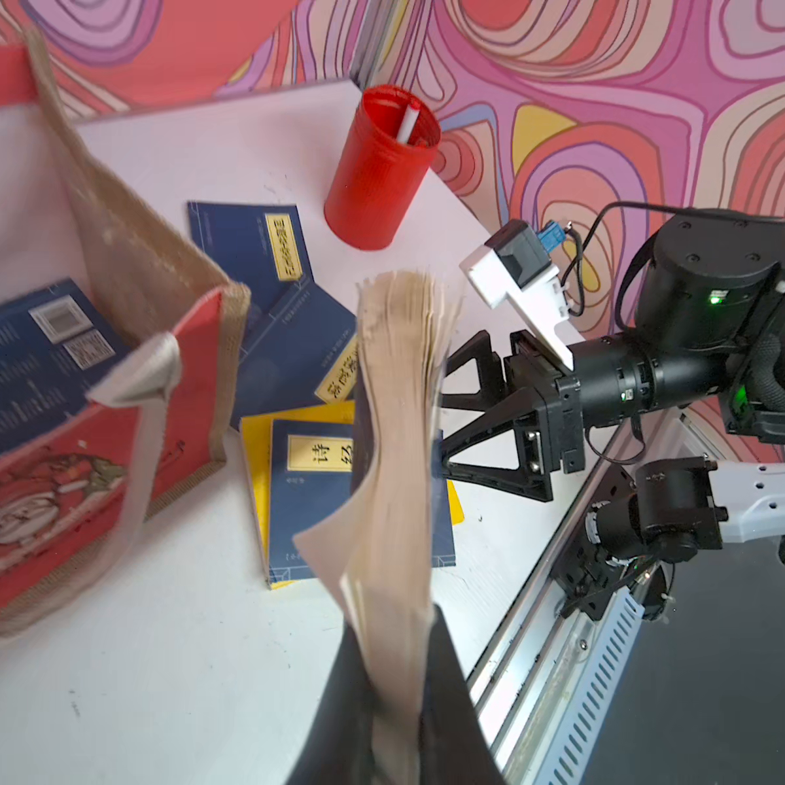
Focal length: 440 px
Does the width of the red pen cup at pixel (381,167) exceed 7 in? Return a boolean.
False
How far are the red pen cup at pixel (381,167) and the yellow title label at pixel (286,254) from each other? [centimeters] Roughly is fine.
Approx. 15 cm
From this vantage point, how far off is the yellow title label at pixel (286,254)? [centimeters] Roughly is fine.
Approx. 54 cm
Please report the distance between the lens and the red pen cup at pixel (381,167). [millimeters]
Approx. 510 mm
